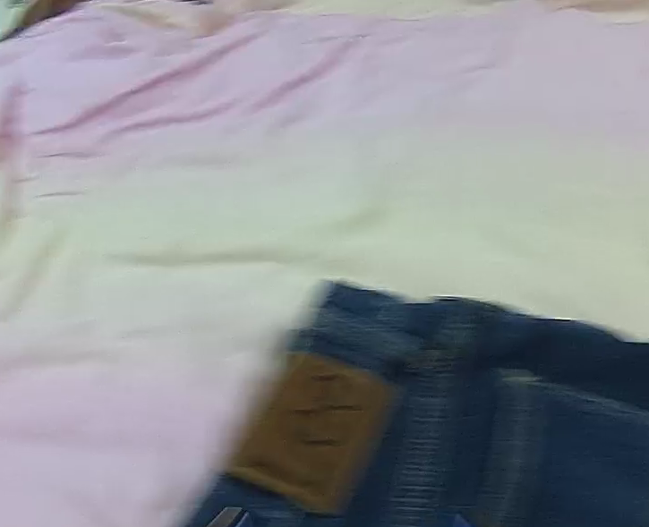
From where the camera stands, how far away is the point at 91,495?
29.0 centimetres

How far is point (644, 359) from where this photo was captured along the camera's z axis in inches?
12.77

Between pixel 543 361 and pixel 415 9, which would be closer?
pixel 543 361

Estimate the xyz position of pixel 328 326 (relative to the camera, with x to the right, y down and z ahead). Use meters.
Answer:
(0.002, 0.030, 0.323)

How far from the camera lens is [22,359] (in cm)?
35.6

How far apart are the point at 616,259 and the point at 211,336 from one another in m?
0.258

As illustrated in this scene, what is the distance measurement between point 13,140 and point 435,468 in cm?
47.6

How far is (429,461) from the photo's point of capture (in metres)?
0.287

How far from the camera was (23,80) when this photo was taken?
60.8cm

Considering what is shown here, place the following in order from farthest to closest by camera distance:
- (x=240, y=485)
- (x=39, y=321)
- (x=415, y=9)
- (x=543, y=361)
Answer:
(x=415, y=9)
(x=39, y=321)
(x=543, y=361)
(x=240, y=485)

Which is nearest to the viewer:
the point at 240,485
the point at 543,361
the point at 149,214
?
the point at 240,485

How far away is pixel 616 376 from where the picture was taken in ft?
1.059

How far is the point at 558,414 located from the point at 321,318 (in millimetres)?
127

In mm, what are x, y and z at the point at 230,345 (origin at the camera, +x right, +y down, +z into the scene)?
(-51, 44, 358)

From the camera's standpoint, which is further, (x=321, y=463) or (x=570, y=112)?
(x=570, y=112)

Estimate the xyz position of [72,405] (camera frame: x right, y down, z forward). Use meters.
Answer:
(-0.134, 0.072, 0.330)

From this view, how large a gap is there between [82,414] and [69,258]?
5.32 inches

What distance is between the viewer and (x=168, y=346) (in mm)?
358

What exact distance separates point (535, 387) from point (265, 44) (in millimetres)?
451

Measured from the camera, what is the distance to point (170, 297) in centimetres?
38.7

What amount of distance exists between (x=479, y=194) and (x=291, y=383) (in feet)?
0.715

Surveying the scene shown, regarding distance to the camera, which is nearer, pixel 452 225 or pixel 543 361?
pixel 543 361

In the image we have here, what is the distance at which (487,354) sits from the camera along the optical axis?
1.068 ft
